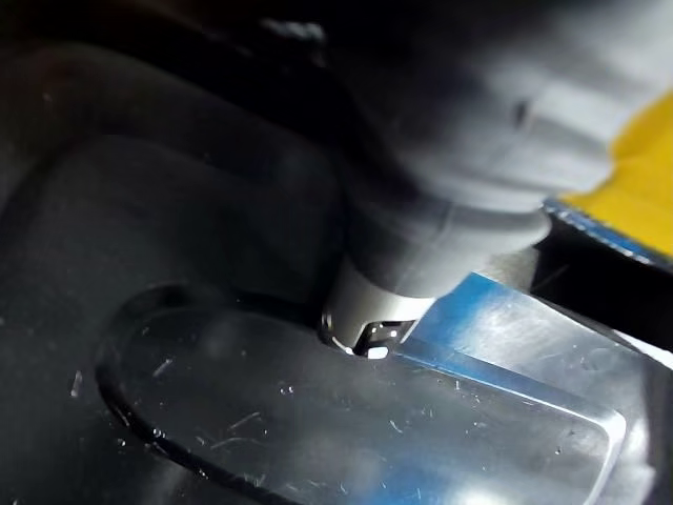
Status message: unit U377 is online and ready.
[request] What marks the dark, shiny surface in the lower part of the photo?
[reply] It is marked with scattered small, pale scratches or specks.
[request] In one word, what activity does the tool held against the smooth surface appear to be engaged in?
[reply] Inspection
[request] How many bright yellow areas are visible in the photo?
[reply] Just one
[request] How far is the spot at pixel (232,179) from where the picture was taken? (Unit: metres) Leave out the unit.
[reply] 0.099
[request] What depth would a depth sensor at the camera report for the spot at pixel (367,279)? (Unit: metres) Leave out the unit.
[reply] 0.089
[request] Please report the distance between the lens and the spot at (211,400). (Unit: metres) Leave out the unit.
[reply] 0.110
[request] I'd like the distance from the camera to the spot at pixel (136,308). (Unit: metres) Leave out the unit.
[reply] 0.101
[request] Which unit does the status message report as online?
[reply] Unit U377
